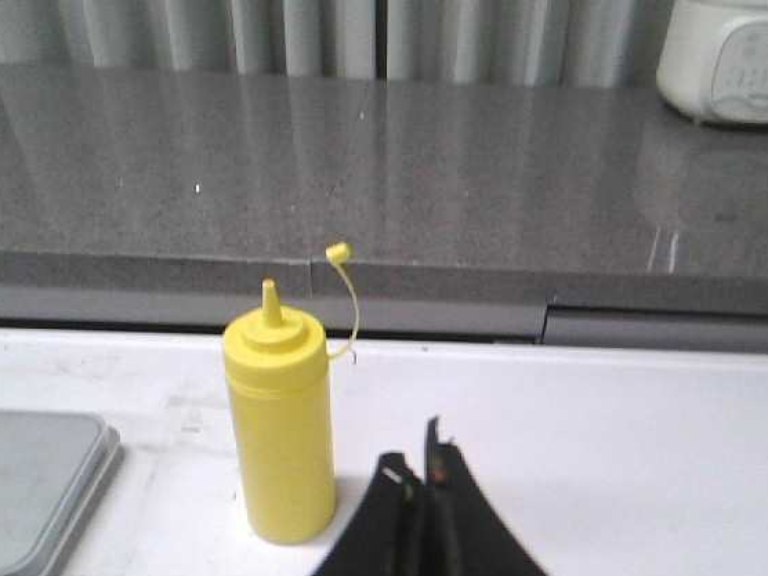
| the bottle seen at [276, 355] side relative to gripper (left/right) | Left |
| the bottle seen at [276, 355] forward offset from the fingertips along the approach axis | 10 in |
